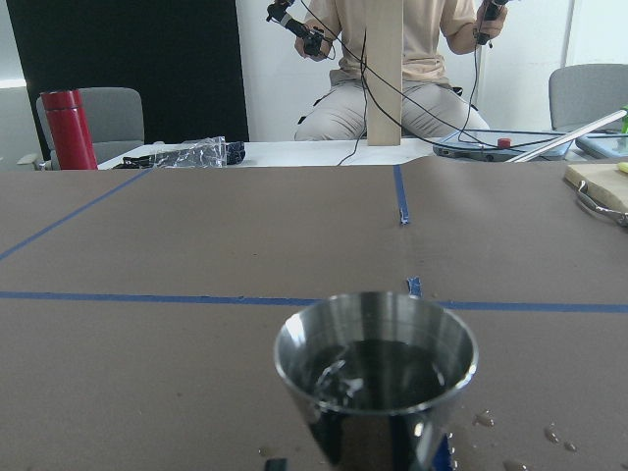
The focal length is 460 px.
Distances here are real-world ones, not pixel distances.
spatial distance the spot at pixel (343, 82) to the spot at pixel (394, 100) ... 487 millimetres
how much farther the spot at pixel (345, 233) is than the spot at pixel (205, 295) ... 101 millimetres
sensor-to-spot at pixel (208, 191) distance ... 624 millimetres
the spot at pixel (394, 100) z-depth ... 1243 millimetres
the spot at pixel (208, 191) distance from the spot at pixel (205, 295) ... 287 millimetres
